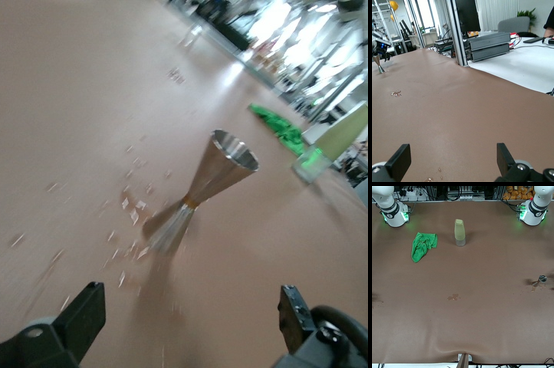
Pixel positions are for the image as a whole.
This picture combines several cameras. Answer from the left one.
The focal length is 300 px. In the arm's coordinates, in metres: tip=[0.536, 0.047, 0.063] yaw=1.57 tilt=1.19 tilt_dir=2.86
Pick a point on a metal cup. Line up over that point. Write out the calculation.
Metal cup: at (208, 184)
Where the gripper would land: (136, 356)
Error right in the image ~ -0.007 m (as if seen from straight overhead; perspective puts the point's pixel right of the landing spot)
Error up in the image ~ 0.083 m
Image right, in the arm's axes = (cos(yaw), sin(yaw)) = (cos(1.57), sin(1.57)) = (0.001, 1.000)
Image up, in the arm's axes = (-sin(yaw), cos(yaw)) = (-1.000, 0.001)
Move = error right * image right + error up * image up = -0.007 * (0.001, 1.000) + 0.083 * (-1.000, 0.001) = (-0.083, -0.007) m
Target = tip + move = (0.536, 0.047) + (-0.083, -0.007) = (0.453, 0.040) m
Length of the move = sqrt((-0.083)**2 + (-0.007)**2) = 0.083 m
Lined up to begin with (within 0.02 m)? 0.083 >= 0.02, so no
